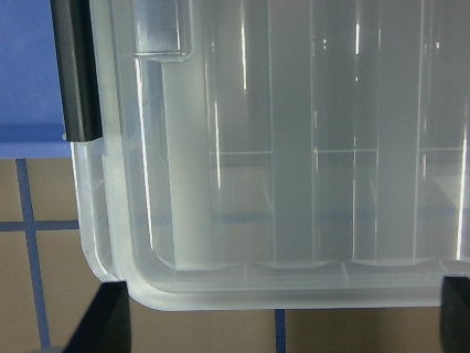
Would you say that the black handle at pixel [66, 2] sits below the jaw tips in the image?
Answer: no
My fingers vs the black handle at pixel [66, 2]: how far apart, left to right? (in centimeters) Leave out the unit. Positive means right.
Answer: -10
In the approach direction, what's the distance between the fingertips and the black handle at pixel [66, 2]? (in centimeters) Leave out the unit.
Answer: 10
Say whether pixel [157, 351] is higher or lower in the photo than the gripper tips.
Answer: lower
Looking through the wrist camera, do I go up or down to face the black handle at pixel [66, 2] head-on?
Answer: up
